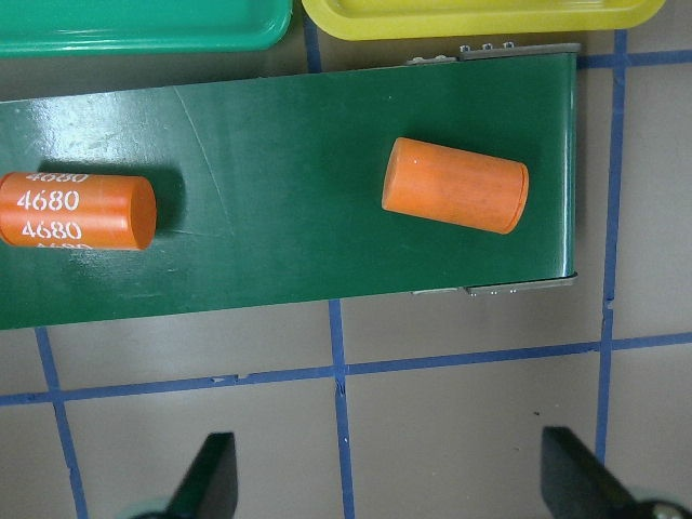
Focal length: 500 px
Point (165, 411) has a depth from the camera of 44.1 centimeters.
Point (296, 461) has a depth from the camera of 45.9 centimeters.
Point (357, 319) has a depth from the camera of 42.9 centimeters.
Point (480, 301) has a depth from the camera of 43.1 centimeters.
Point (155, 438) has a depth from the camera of 44.7 centimeters.
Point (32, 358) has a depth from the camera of 42.4 centimeters.
